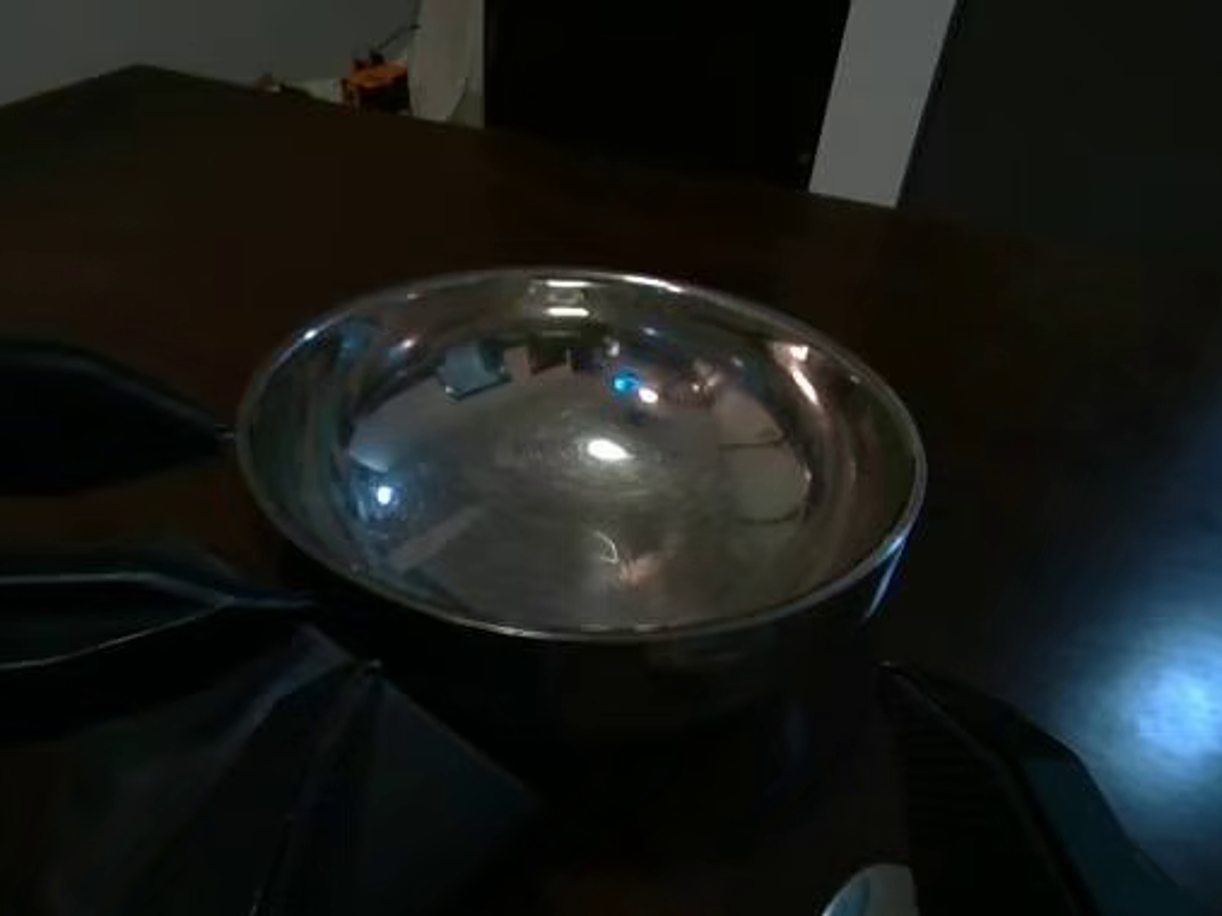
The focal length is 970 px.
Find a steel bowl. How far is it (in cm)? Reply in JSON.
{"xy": [644, 468], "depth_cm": 25.7}
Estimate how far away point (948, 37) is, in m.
1.126
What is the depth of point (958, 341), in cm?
39.9
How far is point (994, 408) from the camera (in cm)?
35.8
